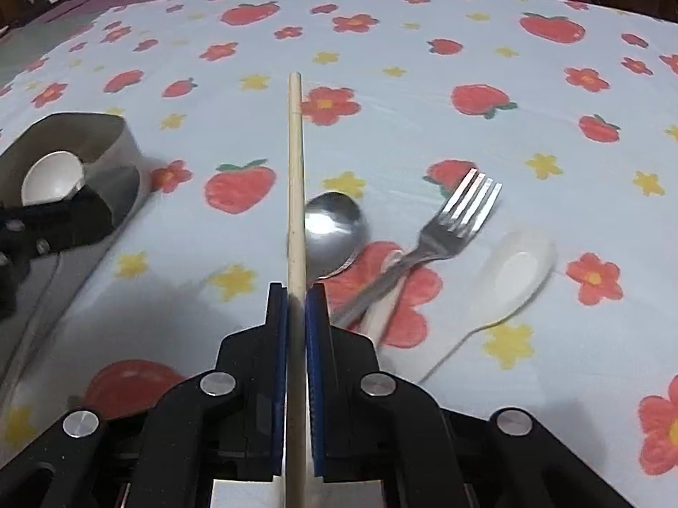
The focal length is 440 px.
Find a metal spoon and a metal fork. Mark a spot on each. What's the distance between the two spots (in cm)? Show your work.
Metal spoon: pixel (335, 226), depth: about 23.0 cm
Metal fork: pixel (454, 226), depth: about 23.9 cm
Difference across the image: about 7.0 cm
Depth difference = 23.9 - 23.0 = 0.9 cm
Straight-line distance = sqrt(difference across the image^2 + depth difference^2) = sqrt(7.0^2 + 0.9^2) = 7.1 cm
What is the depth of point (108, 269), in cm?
26.5
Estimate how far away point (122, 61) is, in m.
0.526
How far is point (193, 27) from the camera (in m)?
0.560
